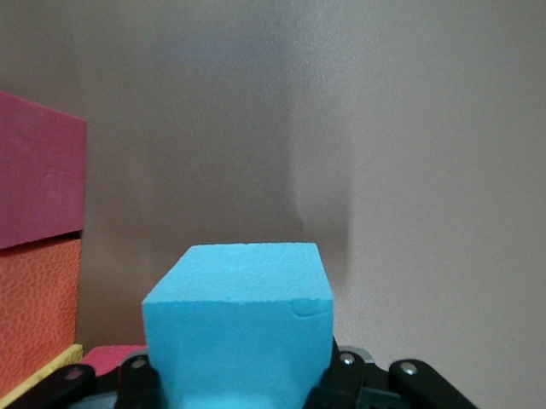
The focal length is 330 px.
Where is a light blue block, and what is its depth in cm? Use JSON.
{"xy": [240, 315], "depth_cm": 9.8}
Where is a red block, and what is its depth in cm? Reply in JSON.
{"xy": [43, 140], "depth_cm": 14.5}
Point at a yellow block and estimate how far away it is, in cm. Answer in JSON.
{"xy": [72, 354], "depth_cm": 17.5}
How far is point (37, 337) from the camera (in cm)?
15.1
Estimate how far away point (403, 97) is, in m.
0.176
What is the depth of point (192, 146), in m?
0.178
